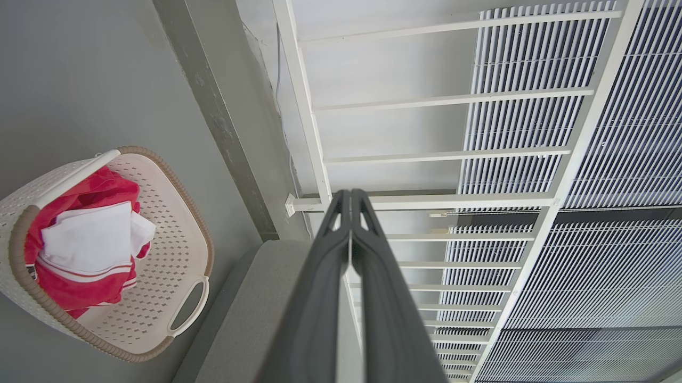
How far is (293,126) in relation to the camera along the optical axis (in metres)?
1.087

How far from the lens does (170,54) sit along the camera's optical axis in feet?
1.914

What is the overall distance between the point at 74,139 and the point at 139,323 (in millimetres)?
311

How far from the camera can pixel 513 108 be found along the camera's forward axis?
2.501 ft

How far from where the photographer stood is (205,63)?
1.989ft

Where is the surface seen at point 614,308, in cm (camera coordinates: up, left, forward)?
(-65.8, -143.4, 125.5)

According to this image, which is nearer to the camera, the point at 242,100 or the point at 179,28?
the point at 179,28

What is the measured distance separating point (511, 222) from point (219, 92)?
1.150 meters

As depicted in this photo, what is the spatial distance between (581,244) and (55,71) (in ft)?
5.510

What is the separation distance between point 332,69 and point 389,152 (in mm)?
416

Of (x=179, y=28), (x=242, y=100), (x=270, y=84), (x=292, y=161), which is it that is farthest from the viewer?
(x=292, y=161)

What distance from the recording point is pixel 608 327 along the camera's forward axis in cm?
134.2

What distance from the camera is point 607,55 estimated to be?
0.621 m

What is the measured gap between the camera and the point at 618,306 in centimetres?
124.2

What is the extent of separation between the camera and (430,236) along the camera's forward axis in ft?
3.573

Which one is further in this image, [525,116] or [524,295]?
[524,295]

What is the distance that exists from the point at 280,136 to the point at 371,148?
38.8 centimetres

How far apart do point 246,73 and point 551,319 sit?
190.0 cm

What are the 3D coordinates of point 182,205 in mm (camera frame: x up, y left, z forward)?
(-39, 273, 446)

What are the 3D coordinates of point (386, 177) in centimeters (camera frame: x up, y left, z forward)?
(2.2, -20.9, 117.0)

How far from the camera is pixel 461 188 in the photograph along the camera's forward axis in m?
0.957

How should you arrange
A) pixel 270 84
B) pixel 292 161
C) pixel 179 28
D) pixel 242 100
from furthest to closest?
pixel 292 161, pixel 270 84, pixel 242 100, pixel 179 28

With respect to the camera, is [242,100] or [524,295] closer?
[242,100]
